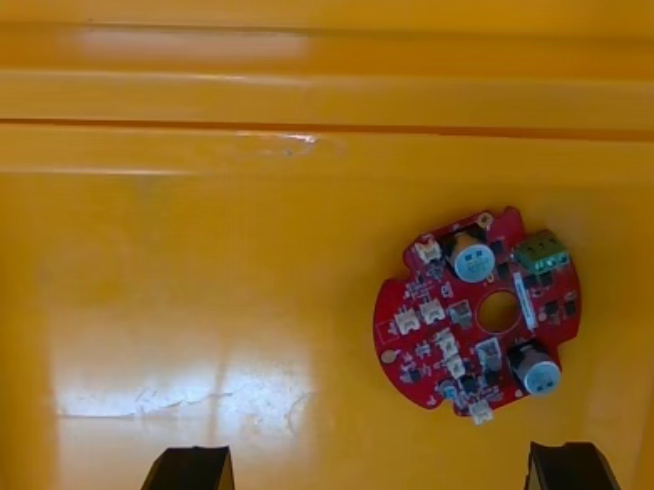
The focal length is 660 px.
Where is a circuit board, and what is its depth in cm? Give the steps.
Pixel: (447, 323)
Edges: (381, 361), (575, 271)
Apparent size = √((575 − 381)² + (361 − 271)²) = 214 px
True size ≈ 9.0 cm
Depth = focal length × true size / apparent size = 660 × 9.0 / 214 = 27.8 cm
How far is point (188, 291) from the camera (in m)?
0.28
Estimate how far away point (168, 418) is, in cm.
29.4
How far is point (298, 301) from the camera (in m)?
0.28
